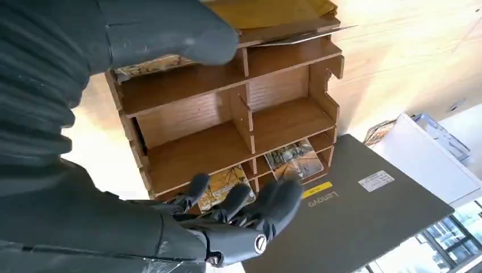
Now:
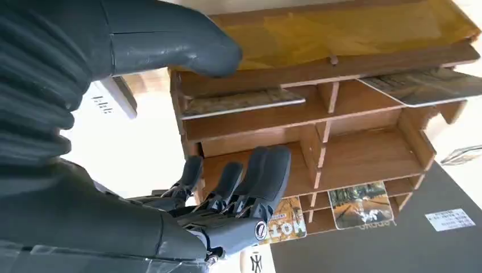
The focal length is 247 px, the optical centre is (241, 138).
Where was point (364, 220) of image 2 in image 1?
[301, 175]
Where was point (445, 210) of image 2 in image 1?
[372, 174]
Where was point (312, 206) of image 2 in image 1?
[255, 173]
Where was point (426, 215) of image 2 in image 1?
[359, 182]
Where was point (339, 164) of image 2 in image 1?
[269, 131]
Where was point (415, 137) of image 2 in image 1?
[323, 99]
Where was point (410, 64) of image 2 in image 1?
[295, 30]
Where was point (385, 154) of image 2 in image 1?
[304, 117]
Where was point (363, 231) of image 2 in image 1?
[312, 208]
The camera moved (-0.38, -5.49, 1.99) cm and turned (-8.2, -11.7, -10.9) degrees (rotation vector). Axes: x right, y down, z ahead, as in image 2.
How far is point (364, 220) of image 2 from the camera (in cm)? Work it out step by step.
Same point in image 1: (301, 175)
Lens distortion: small
Corrected for the turn = (301, 175) rotated by (8.2, 11.7, 10.9) degrees = (351, 157)
Parallax in y = 157 - 220 = -63 px
Pixels from centre = 157 - 138 = 19 px
Depth = (focal length * move down - pixels from centre * move ahead) / parallax = (247 * (-5.49) - 19 * 1.99) / (-63) = (-1356.03 - 37.81) / (-63) = -1393.84 / (-63) = 22.1 cm
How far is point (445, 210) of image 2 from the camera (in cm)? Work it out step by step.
Same point in image 1: (372, 174)
Lens distortion: small
Corrected for the turn = (372, 174) rotated by (8.2, 11.7, 10.9) degrees = (434, 173)
Parallax in y = 173 - 210 = -37 px
Pixels from centre = 173 - 138 = 35 px
Depth = (focal length * move down - pixels from centre * move ahead) / parallax = (247 * (-5.49) - 35 * 1.99) / (-37) = (-1356.03 - 69.65) / (-37) = -1425.68 / (-37) = 38.5 cm
